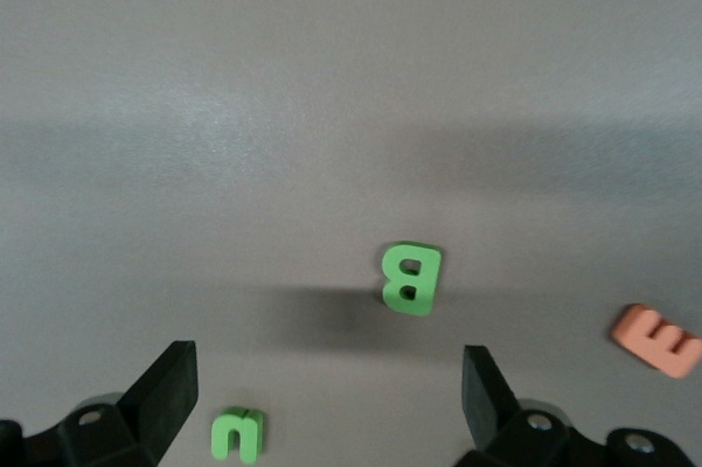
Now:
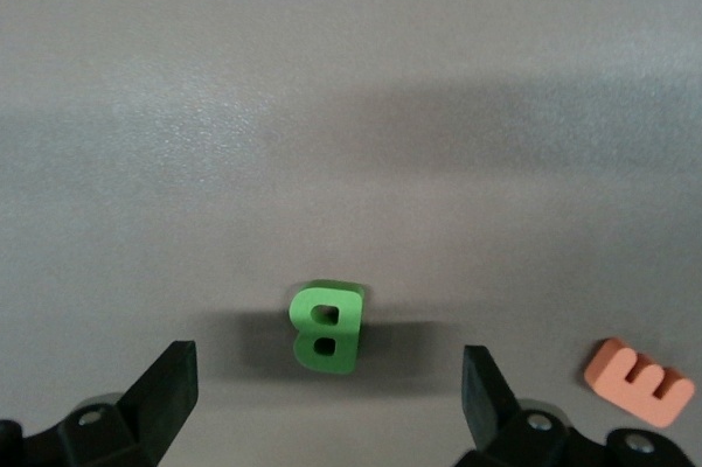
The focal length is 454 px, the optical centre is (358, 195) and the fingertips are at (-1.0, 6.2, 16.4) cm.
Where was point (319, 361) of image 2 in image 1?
[402, 304]
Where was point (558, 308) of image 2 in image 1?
[595, 279]
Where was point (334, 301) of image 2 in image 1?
[418, 256]
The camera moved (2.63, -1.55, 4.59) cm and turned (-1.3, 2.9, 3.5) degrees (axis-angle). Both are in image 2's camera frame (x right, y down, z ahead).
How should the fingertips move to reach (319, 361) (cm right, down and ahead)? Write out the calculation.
Same point in image 1: (402, 304)
Lens distortion: small
With the camera's turn undone = (402, 304) rotated by (1.3, -2.9, -3.5) degrees = (385, 291)
Parallax in y = 291 - 361 = -70 px
Pixels from centre = 291 - 195 = 96 px
Depth = (focal length × move down - pixels from centre × move ahead) / parallax = (454 × (-1.55) - 96 × 4.59) / (-70) = (-703.7 - 440.64) / (-70) = -1144.34 / (-70) = 16.3 cm
Right of the camera = (x - centre x) × depth / focal length = (319 - 358) × 16.3 / 454 = -1.4 cm
Down from the camera = (y - centre y) × depth / focal length = (361 - 195) × 16.3 / 454 = 6.0 cm
Offset = (right, down, depth) - fingertips = (-1.4, 6.0, 16.3) - (-1.0, 6.2, 16.4) = (-0.4, -0.2, -0.1) cm
If I closed now, would that point be between the fingertips? yes
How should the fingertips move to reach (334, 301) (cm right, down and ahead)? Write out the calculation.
Same point in image 1: (418, 256)
Lens distortion: small
With the camera's turn undone = (418, 256) rotated by (1.3, -2.9, -3.5) degrees = (398, 242)
Parallax in x = 398 - 334 = 64 px
Pixels from centre = 398 - 358 = 40 px
Depth = (focal length × move right - pixels from centre × move ahead) / parallax = (454 × 2.63 - 40 × 4.59) / 64 = (1194.02 - 183.6) / 64 = 1010.42 / 64 = 15.8 cm
Right of the camera = (x - centre x) × depth / focal length = (334 - 358) × 15.8 / 454 = -0.8 cm
Down from the camera = (y - centre y) × depth / focal length = (301 - 195) × 15.8 / 454 = 3.7 cm
Offset = (right, down, depth) - fingertips = (-0.8, 3.7, 15.8) - (-1.0, 6.2, 16.4) = (0.2, -2.5, -0.6) cm
If I closed now, would that point be between the fingertips? no
